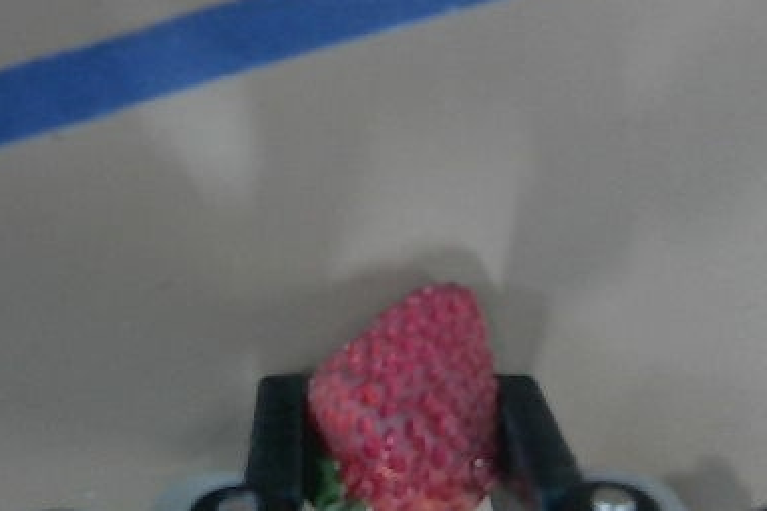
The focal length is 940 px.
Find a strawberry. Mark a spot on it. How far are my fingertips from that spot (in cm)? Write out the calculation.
Where the fingertips would meet: at (399, 435), depth: about 15.9 cm
Strawberry: at (403, 399), depth: about 13.5 cm
Ahead = object depth - fingertip depth = 13.5 - 15.9 = -2.4 cm
Right of the fingertips: about -0.1 cm
Down from the fingertips: about -1.1 cm
Straight-line distance = sqrt(ahead^2 + right^2 + down^2) = sqrt((-2.4)^2 + (-0.1)^2 + (-1.1)^2) = 2.6 cm
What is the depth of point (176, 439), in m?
0.156
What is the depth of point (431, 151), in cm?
13.6
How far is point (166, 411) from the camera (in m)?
0.152
